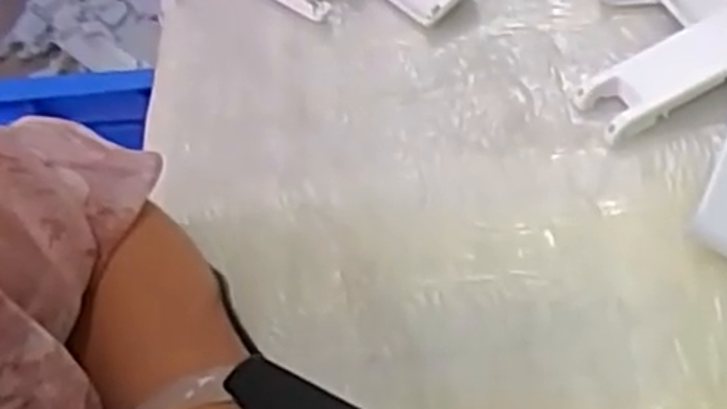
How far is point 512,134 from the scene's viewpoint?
1.540 feet

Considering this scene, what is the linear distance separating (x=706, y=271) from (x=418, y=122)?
0.163 m

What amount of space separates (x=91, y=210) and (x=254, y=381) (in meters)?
0.104

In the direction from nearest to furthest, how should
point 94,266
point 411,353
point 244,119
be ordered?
1. point 94,266
2. point 411,353
3. point 244,119

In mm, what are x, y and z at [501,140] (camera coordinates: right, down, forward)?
(70, -32, 468)

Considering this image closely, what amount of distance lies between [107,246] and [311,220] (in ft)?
0.379

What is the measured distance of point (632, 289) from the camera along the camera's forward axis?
41.1 cm

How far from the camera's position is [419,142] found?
0.476 m

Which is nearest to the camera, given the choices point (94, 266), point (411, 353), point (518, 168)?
point (94, 266)

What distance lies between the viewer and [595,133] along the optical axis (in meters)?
0.458

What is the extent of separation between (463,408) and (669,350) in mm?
91

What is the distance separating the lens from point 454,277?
0.429m

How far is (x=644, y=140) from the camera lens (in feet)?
1.473

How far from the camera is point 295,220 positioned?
46.0 cm

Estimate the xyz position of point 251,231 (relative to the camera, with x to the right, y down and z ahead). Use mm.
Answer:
(-54, 13, 460)

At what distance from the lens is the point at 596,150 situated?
45.3cm

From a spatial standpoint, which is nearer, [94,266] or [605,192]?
[94,266]

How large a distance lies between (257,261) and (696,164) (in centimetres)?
21.5

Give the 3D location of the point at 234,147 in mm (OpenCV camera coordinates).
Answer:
(-68, -30, 496)

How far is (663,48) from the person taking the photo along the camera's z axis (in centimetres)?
46.3

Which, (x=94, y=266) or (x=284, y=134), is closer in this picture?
(x=94, y=266)

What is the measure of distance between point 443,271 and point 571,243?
60 mm
